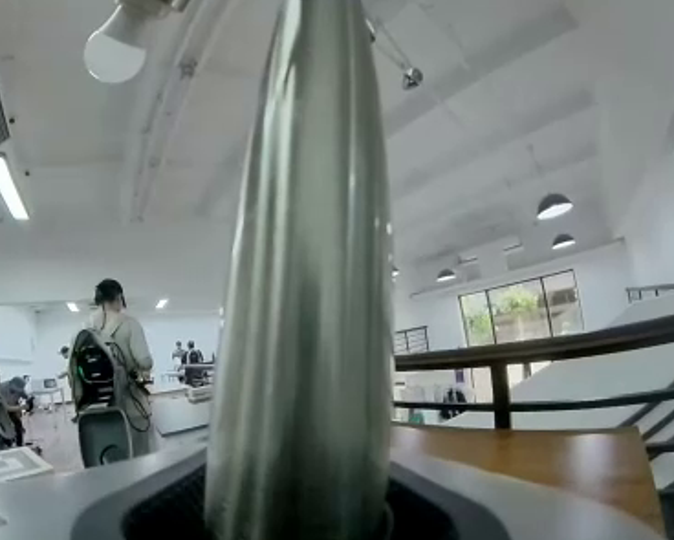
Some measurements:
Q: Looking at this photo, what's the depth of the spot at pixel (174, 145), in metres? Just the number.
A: 2.8
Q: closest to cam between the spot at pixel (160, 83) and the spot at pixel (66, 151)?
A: spot at pixel (160, 83)
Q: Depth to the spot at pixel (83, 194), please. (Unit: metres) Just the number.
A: 2.8
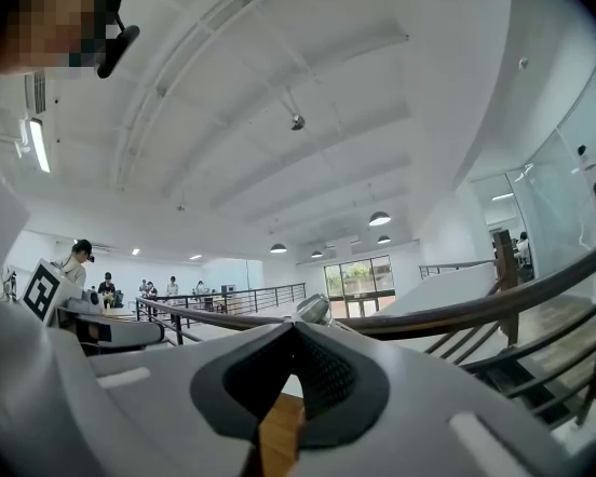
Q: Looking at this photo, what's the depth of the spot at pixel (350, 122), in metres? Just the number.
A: 2.4
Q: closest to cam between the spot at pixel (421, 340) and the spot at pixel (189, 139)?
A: spot at pixel (421, 340)
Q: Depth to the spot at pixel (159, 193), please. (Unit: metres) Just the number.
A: 3.3
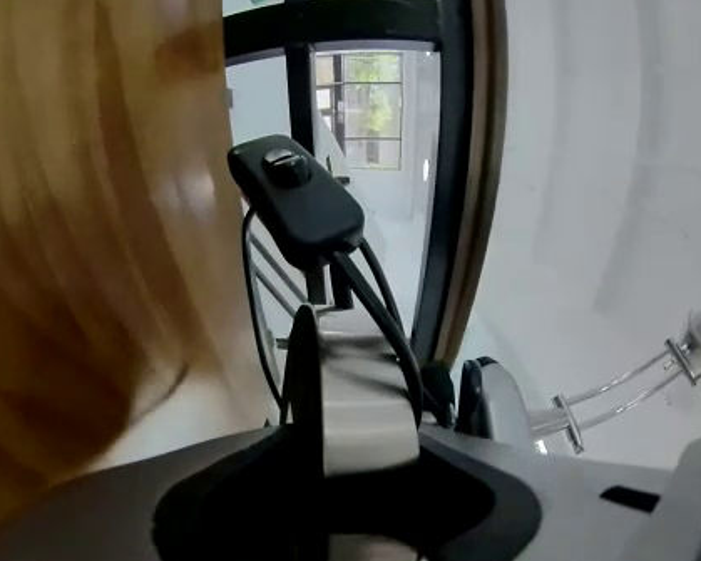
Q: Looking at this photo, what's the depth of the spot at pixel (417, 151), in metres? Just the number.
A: 5.9
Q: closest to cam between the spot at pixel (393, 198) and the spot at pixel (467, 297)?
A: spot at pixel (467, 297)
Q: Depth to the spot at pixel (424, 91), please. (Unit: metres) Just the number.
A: 5.0
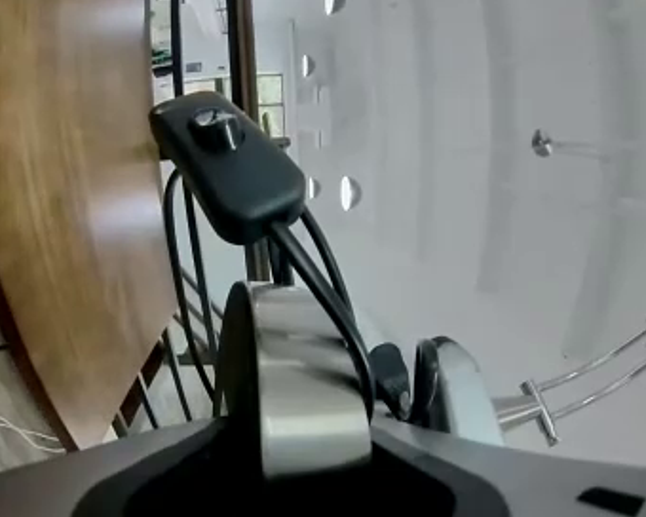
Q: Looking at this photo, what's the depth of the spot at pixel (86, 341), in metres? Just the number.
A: 0.3
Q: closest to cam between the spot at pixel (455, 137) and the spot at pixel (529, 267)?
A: spot at pixel (529, 267)
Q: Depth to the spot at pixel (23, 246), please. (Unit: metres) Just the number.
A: 0.2
